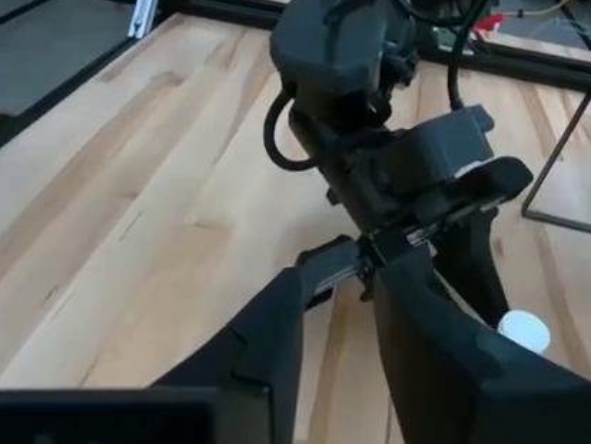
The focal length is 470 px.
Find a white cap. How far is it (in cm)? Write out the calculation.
Location: (523, 328)
Endpoints: (503, 318), (550, 341)
Size in pixels = sqrt((550 - 503)**2 + (341 - 318)**2) = 52 px
True size ~ 2.7 cm
Depth = focal length * true size / size in pixels = 470 * 2.7 / 52 = 24.4 cm
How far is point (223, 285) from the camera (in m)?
0.33
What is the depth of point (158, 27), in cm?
66.5
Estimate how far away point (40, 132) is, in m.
0.44
